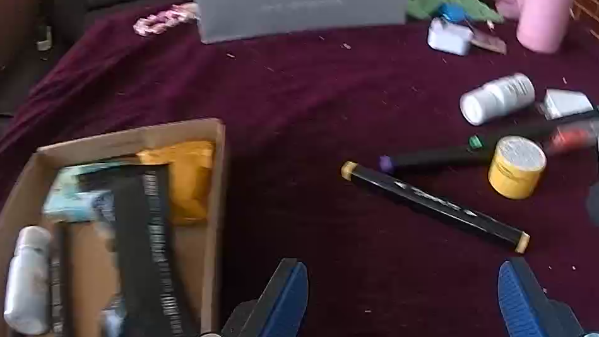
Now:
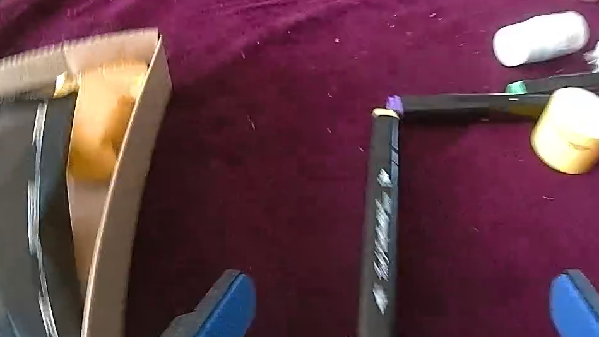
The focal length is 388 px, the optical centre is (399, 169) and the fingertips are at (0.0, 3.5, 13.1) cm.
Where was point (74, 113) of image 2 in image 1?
[168, 179]
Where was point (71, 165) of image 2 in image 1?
[172, 213]
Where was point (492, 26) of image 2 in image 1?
[459, 94]
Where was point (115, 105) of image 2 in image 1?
[196, 173]
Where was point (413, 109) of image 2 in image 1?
[401, 164]
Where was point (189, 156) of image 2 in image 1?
[251, 206]
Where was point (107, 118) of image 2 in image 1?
[192, 182]
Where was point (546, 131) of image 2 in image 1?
[496, 171]
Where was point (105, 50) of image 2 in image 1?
[176, 132]
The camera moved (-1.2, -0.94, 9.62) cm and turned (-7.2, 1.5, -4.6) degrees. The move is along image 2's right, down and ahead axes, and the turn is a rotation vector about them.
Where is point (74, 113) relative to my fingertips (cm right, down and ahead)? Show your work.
In image 1: (168, 179)
Lens distortion: too large to triangulate
Depth ~ 12.7 cm
Right of the camera ~ -14.6 cm
Down from the camera ~ -2.5 cm
From the fingertips = (right, down, depth) - fingertips = (-14.6, -2.5, 12.7) - (0.0, 3.5, 13.1) = (-14.6, -6.0, -0.4) cm
Is that point where the fingertips would close? no
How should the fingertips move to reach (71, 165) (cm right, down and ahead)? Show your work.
In image 1: (172, 213)
Lens distortion: too large to triangulate
Depth ~ 13.4 cm
Right of the camera ~ -15.5 cm
Down from the camera ~ -0.2 cm
From the fingertips = (right, down, depth) - fingertips = (-15.5, -0.2, 13.4) - (0.0, 3.5, 13.1) = (-15.5, -3.7, 0.3) cm
Is that point where the fingertips would close? no
